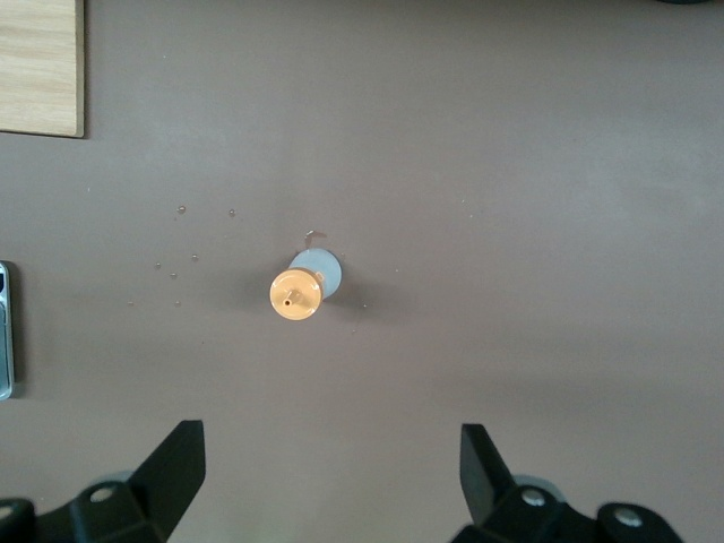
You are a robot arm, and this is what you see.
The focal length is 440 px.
[request] Are you pointing at the bottle at (x=303, y=284) closely enough that the miss is under 0.02m? True or false?
[reply] false
[request] The bottle at (x=303, y=284) — how far ahead of the fingertips along the approach axis? Use m. Tell me briefly.
[reply] 0.287m forward.
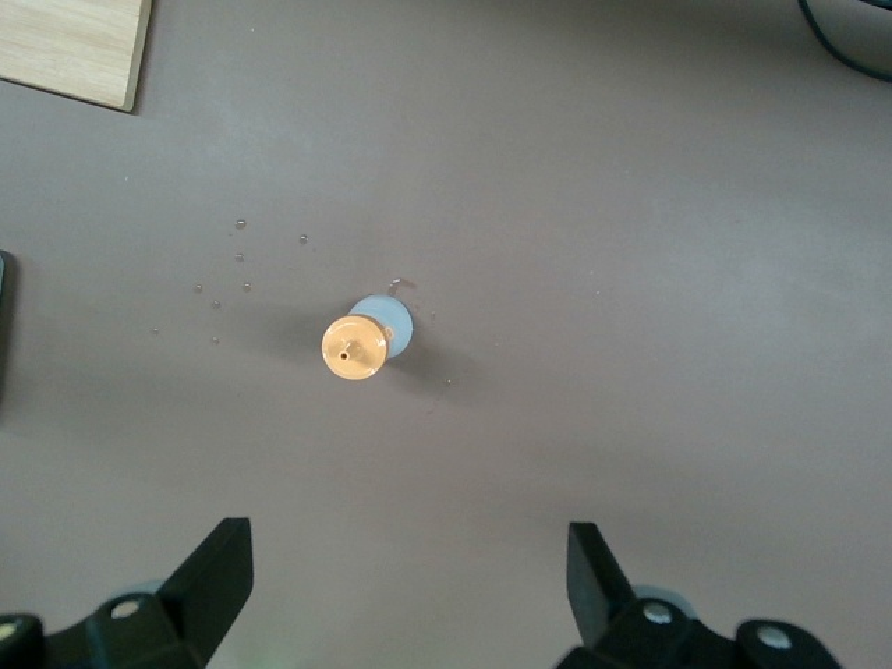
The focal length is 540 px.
[request] The bottle at (x=367, y=342) — how far ahead of the fingertips along the approach axis? Use m. Tell me briefly.
[reply] 0.276m forward.
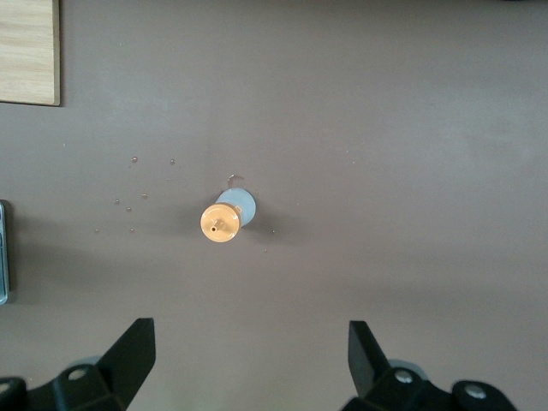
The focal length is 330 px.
[request] The bottle at (x=224, y=219) — how far ahead of the fingertips along the approach axis? Use m. Tell me briefly.
[reply] 0.287m forward.
